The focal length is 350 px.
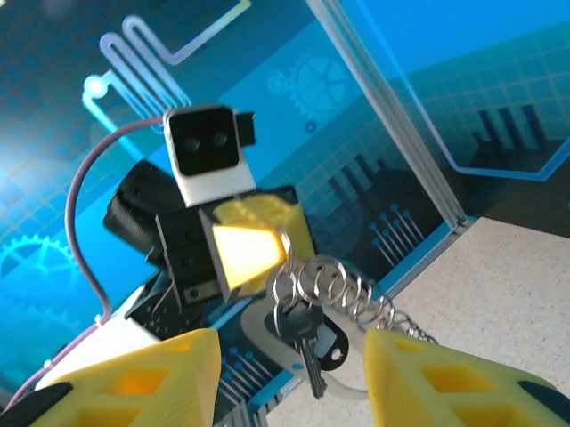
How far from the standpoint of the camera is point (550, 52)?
1.495 feet

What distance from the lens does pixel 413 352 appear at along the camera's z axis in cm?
7.5

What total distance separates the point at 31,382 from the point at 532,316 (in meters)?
0.735

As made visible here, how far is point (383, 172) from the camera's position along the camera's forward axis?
2.832 ft

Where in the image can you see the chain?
(343, 286)

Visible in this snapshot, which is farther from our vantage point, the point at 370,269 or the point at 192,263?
the point at 370,269

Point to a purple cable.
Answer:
(72, 207)

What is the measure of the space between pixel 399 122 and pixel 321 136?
0.623 ft

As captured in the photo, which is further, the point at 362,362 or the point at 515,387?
the point at 362,362

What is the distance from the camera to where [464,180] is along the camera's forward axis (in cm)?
80.5

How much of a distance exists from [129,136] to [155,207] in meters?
0.482

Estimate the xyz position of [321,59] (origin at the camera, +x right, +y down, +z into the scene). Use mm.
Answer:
(77, -349, 766)

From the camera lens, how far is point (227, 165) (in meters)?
0.235

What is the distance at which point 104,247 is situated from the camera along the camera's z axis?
721 mm

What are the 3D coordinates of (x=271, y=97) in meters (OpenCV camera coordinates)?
(-0.033, -0.260, 0.755)

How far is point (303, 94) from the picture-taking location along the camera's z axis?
2.534ft

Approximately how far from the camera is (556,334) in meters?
0.540

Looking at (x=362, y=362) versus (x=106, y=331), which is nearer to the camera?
(x=106, y=331)

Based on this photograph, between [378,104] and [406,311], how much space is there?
0.477 metres
